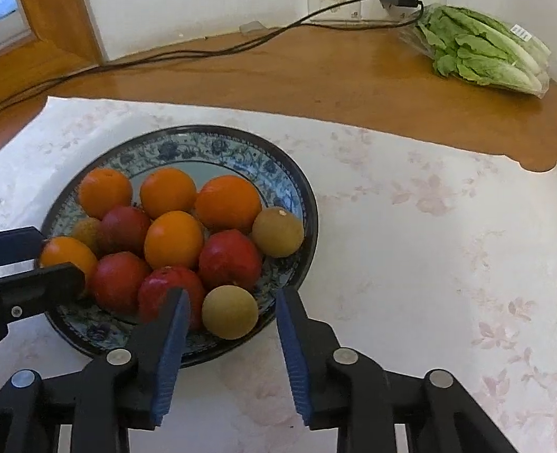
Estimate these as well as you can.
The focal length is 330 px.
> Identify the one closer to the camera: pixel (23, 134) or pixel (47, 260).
pixel (47, 260)
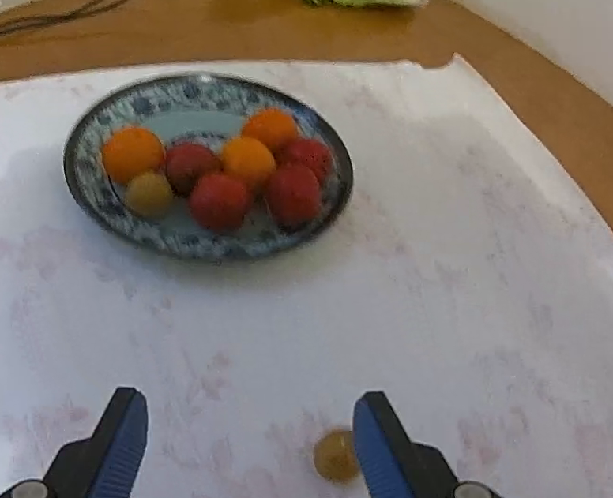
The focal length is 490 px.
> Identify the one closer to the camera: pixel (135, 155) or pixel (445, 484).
pixel (445, 484)
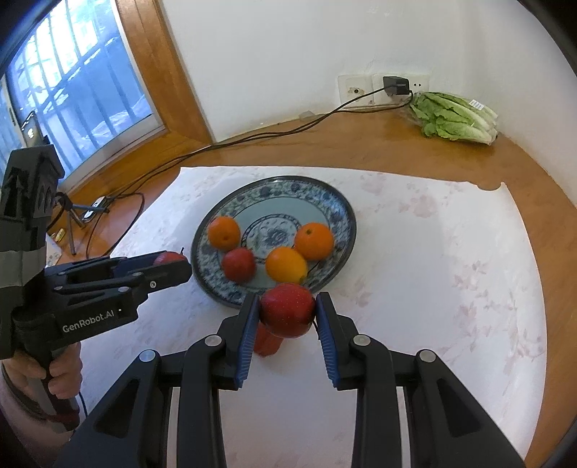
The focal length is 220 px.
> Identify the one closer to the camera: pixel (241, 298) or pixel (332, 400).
pixel (332, 400)
